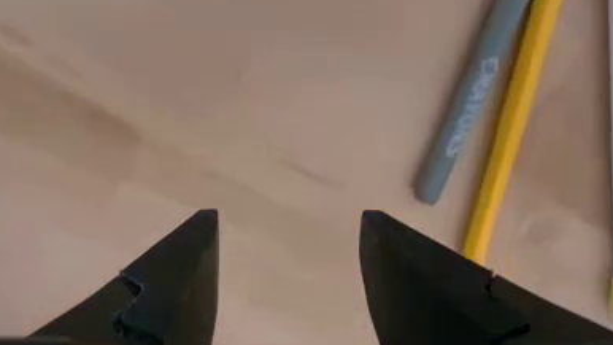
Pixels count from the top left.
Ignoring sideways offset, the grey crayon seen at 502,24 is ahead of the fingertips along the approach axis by 5 centimetres.
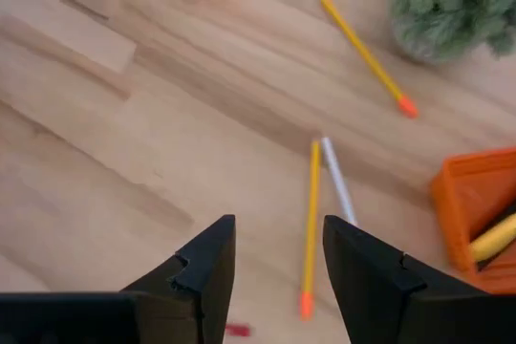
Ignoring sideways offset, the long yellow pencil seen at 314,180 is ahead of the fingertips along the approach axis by 19 centimetres.
